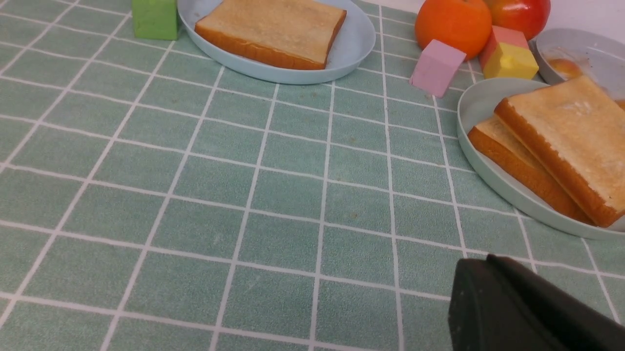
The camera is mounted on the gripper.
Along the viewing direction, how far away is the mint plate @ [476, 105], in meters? 0.420 m.
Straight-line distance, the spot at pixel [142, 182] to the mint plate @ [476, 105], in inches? 12.0 in.
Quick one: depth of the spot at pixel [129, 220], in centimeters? 26.7 cm.
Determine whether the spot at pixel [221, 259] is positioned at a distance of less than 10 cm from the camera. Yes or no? No.
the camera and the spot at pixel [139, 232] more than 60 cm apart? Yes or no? No.
